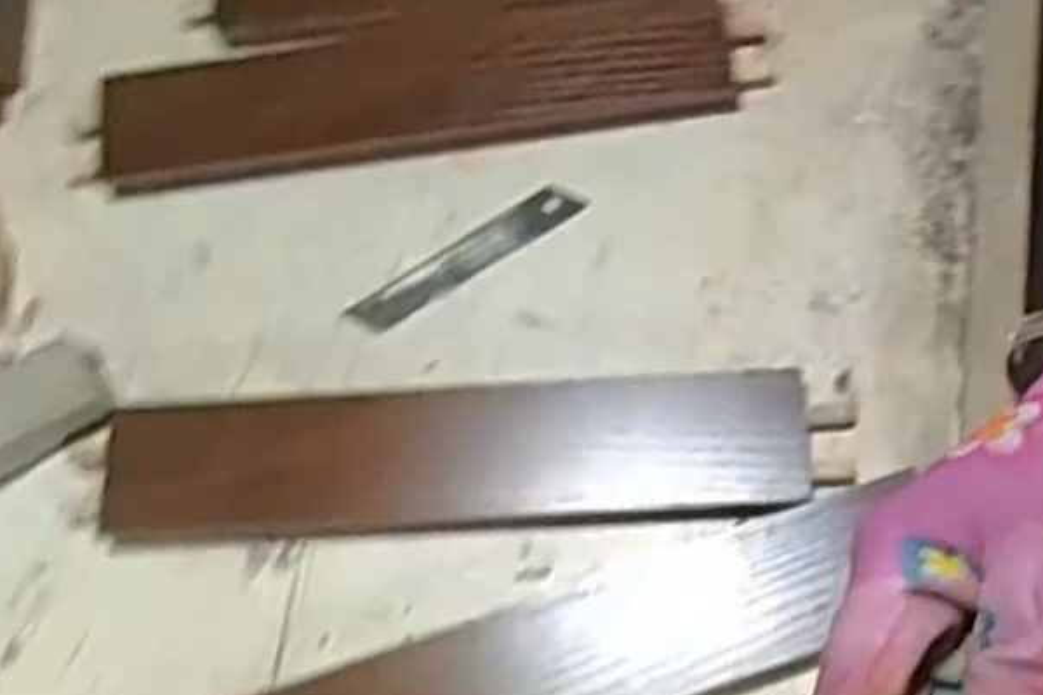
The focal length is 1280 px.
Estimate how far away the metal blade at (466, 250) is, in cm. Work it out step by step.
Edge pixels: (356, 325), (574, 193)
Physical size ~ 10.0 cm
Size in the image = sqrt((574 - 356)**2 + (325 - 193)**2) = 255 px
Depth = focal length * physical size / size in the image = 1280 * 10.0 / 255 = 50.2 cm
